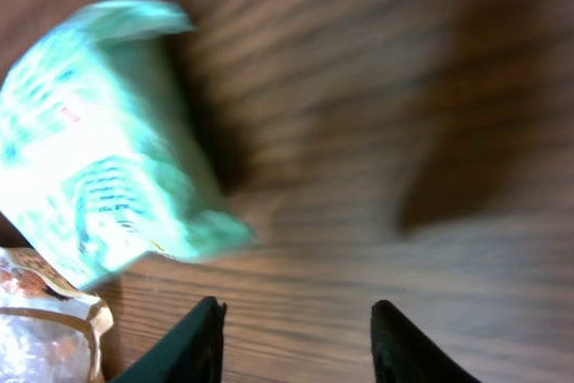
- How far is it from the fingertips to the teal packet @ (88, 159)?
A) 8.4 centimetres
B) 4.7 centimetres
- A
